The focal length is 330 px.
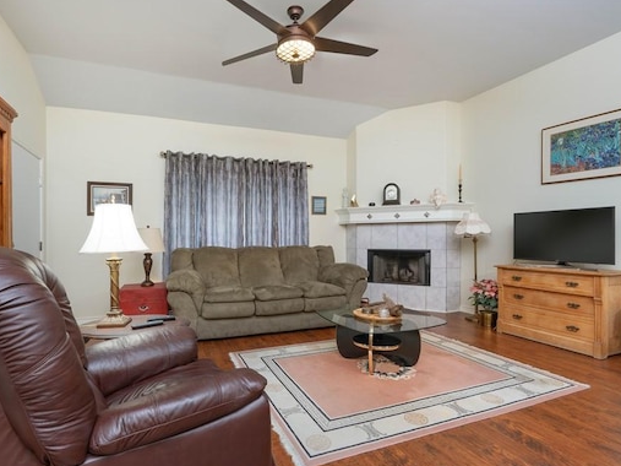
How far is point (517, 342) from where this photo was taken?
3486mm

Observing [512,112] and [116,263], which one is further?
[512,112]

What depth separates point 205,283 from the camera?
360cm

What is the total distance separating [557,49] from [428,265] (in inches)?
108

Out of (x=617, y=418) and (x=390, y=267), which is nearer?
(x=617, y=418)

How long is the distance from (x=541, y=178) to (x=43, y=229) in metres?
5.66

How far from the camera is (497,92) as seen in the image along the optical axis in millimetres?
4428

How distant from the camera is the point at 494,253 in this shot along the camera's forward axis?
14.8 ft

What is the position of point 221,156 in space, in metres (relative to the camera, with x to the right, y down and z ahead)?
(-1.28, -1.08, 4.57)

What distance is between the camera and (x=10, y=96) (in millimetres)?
2633

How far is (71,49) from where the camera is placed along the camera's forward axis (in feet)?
10.1

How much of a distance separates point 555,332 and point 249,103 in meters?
4.22

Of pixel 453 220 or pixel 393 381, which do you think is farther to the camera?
pixel 453 220

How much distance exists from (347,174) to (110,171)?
348cm

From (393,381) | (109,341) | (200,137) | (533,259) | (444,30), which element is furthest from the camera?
(200,137)

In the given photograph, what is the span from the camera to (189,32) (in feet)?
9.60

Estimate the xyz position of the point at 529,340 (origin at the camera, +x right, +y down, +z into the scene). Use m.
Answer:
(2.19, 1.08, 3.56)

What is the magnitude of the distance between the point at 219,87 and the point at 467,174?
3.53 m

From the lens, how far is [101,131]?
3.93 m

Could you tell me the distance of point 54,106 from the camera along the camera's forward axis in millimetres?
3698

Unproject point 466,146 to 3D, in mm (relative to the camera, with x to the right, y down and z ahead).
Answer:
(2143, -1207, 4874)

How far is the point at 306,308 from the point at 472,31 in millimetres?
3120

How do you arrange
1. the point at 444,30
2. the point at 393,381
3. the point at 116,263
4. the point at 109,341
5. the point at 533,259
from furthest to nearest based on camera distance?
1. the point at 533,259
2. the point at 444,30
3. the point at 393,381
4. the point at 116,263
5. the point at 109,341
